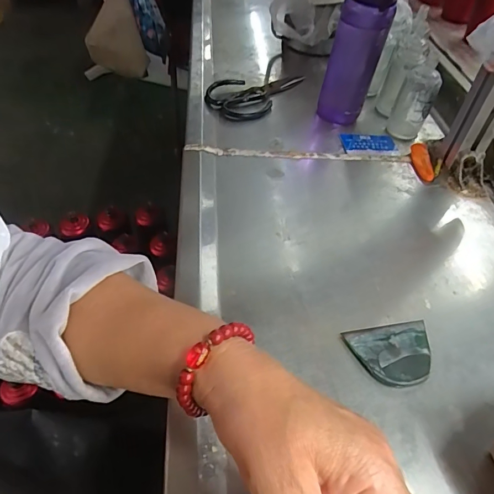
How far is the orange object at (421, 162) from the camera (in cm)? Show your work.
Edge pixels: (416, 142), (427, 183)
True span ≈ 6.1 cm
Apparent span = √((427 − 416)² + (183 − 142)²) = 42 px
Focal length ≈ 400 px
Distance from the camera = focal length × true span / apparent span = 400 × 6.1 / 42 = 58.1 cm
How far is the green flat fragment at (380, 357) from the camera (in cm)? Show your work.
Edge pixels: (341, 338), (427, 338)
True span ≈ 8.0 cm
Apparent span = 427 − 341 = 86 px
Distance from the camera = focal length × true span / apparent span = 400 × 8.0 / 86 = 37.2 cm
